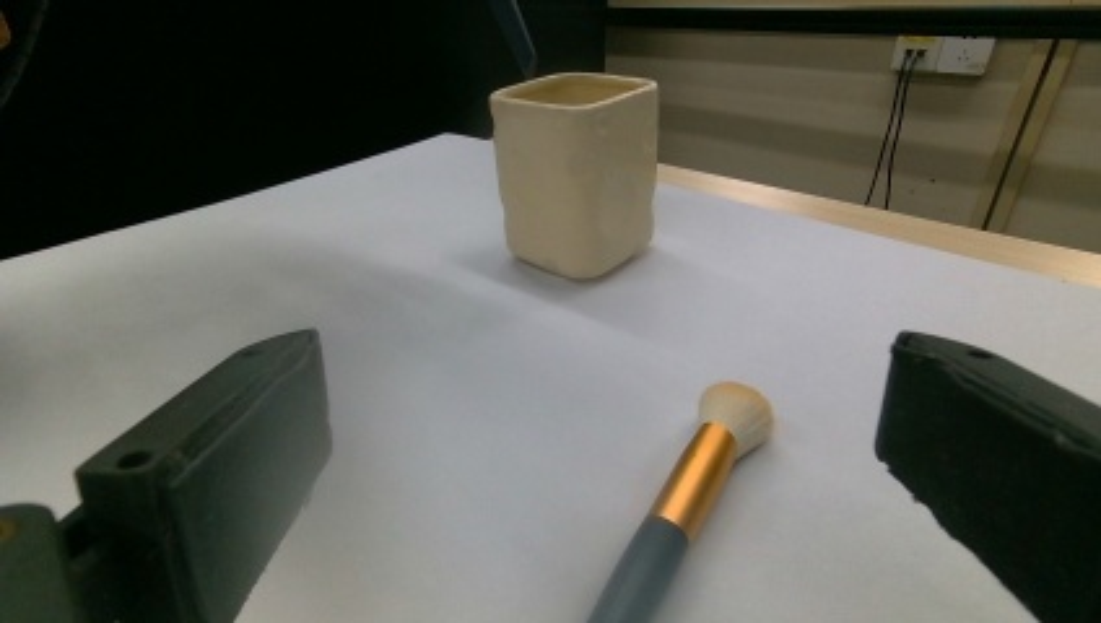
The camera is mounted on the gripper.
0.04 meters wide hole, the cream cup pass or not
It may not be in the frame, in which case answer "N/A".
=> no
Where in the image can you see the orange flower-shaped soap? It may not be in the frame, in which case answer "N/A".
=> N/A
